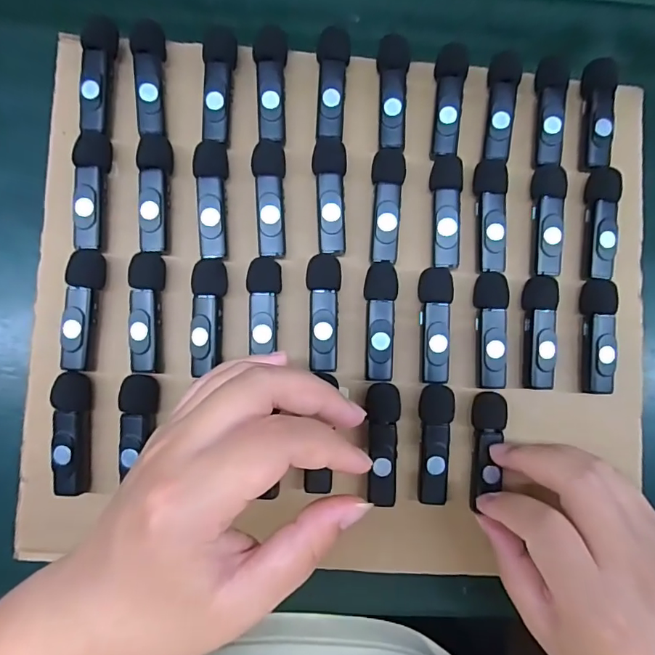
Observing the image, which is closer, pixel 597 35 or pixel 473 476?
pixel 473 476

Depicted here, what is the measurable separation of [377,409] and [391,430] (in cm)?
1.4

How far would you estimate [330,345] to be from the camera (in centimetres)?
26.1

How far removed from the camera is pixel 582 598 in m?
0.207

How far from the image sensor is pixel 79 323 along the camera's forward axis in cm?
25.6

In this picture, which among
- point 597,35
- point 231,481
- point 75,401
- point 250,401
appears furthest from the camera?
point 597,35

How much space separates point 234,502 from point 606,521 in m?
0.169

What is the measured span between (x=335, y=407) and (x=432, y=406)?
3.71 inches

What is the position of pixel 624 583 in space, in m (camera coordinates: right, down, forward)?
(0.129, 0.111, 0.207)

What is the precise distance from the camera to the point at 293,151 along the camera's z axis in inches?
11.13

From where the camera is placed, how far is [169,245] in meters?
0.274

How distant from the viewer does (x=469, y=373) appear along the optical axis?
27.7 cm

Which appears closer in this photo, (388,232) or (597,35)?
(388,232)

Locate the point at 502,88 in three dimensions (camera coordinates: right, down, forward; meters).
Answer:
(0.102, -0.139, 0.277)

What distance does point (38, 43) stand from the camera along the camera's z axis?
0.996 ft

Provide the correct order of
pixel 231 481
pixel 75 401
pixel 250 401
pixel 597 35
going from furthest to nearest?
pixel 597 35 > pixel 75 401 > pixel 250 401 > pixel 231 481

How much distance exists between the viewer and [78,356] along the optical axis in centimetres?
25.6

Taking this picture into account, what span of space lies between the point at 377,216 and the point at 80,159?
0.166 meters

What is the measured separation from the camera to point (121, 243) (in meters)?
0.275

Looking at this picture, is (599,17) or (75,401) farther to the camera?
(599,17)

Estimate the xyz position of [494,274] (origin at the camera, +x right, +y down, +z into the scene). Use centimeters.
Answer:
(9.5, -3.0, 27.3)

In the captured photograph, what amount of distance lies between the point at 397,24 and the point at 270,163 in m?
0.141

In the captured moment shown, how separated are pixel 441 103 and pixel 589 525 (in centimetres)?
23.0
